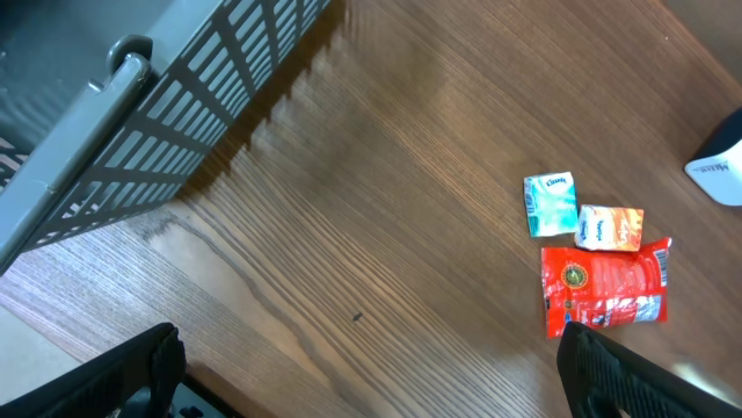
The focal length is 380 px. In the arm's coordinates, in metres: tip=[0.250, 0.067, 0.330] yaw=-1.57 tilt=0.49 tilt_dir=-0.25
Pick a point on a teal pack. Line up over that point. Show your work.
Teal pack: pixel (550, 187)
Where the gripper would land: (332, 243)
Error right in the picture: about 0.250 m
Error up in the picture: about 0.067 m
Picture right, in the arm's axes = (cos(yaw), sin(yaw)) = (cos(-1.57), sin(-1.57)) = (0.001, -1.000)
Picture up, in the arm's axes = (-sin(yaw), cos(yaw)) = (1.000, 0.001)
Move = error right * picture right + error up * picture up = 0.250 * (0.001, -1.000) + 0.067 * (1.000, 0.001) = (0.067, -0.250) m
New position = tip + move = (0.250, 0.067) + (0.067, -0.250) = (0.317, -0.183) m
Distance to move = sqrt(0.067^2 + (-0.250)^2) = 0.259 m
Lined up before the move (within 0.02 m)? 0.259 >= 0.02, so no
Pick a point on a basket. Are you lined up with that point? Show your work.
Basket: pixel (107, 144)
Where the gripper would land: (332, 243)
Error right in the picture: about -0.122 m
Error up in the picture: about 0.067 m
Picture right, in the arm's axes = (cos(yaw), sin(yaw)) = (cos(-1.57), sin(-1.57)) = (0.001, -1.000)
Picture up, in the arm's axes = (-sin(yaw), cos(yaw)) = (1.000, 0.001)
Move = error right * picture right + error up * picture up = -0.122 * (0.001, -1.000) + 0.067 * (1.000, 0.001) = (0.067, 0.122) m
New position = tip + move = (0.250, 0.067) + (0.067, 0.122) = (0.317, 0.189) m
Distance to move = sqrt(0.067^2 + 0.122^2) = 0.139 m
Lined up (within 0.02 m)? 0.139 >= 0.02, so no
